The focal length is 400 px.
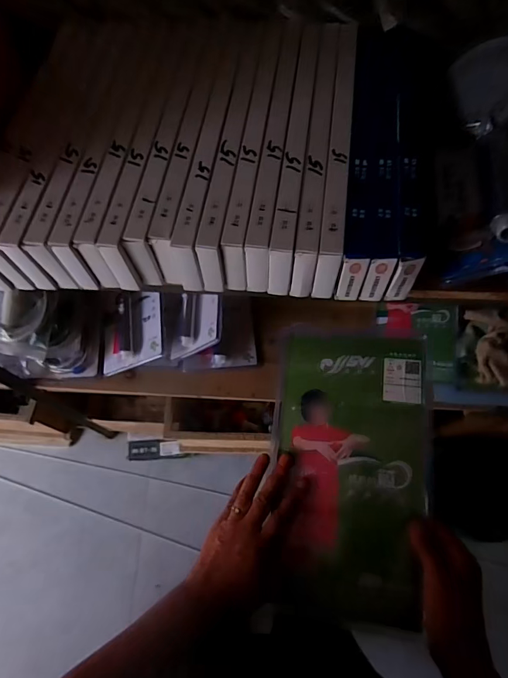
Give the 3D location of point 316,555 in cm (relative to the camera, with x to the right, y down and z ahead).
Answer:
(6.5, 22.6, 41.9)

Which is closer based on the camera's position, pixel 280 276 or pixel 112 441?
pixel 280 276

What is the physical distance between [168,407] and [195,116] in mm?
760

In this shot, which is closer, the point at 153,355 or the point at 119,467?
the point at 153,355

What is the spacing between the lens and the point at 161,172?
0.373 meters

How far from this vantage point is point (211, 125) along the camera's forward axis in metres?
0.400

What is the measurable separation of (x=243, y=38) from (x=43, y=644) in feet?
5.747

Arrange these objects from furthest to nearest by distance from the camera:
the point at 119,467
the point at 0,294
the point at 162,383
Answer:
the point at 119,467 > the point at 162,383 > the point at 0,294

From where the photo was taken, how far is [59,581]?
1.359 metres

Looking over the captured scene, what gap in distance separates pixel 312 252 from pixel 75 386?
742 millimetres

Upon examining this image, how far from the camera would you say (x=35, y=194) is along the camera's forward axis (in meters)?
0.364

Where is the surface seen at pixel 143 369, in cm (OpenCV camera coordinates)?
(-24.2, 6.6, 87.4)

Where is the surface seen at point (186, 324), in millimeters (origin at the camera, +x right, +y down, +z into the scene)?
(-140, -30, 838)

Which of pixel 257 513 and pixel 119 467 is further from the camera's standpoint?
pixel 119 467

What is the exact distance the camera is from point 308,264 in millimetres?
348

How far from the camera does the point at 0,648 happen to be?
1325mm

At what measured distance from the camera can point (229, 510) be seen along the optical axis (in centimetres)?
43.8

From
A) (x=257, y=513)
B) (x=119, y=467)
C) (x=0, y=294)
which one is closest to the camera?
(x=257, y=513)

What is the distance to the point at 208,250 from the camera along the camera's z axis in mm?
343

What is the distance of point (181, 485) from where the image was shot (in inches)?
53.12

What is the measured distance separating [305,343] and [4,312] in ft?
1.971

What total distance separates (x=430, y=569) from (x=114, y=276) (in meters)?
0.407

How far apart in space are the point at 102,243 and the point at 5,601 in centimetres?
156.2
